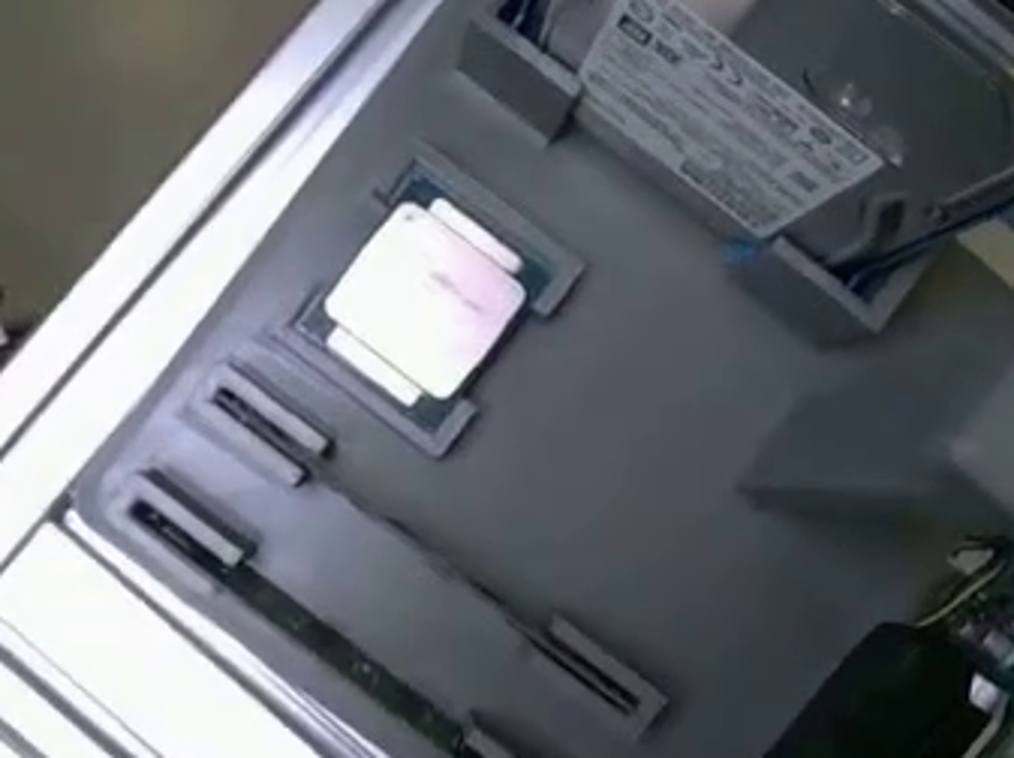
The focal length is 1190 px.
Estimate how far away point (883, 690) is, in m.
0.276
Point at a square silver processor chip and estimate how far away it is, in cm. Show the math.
Pixel: (431, 299)
Endpoints: (369, 378), (481, 229)
Size in the image = sqrt((481 - 369)^2 + (378 - 229)^2) = 186 px
True size ≈ 4.9 cm
Distance from the camera = focal length * true size / size in the image = 1190 * 4.9 / 186 = 31.3 cm
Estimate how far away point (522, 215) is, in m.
0.312
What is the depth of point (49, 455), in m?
0.334
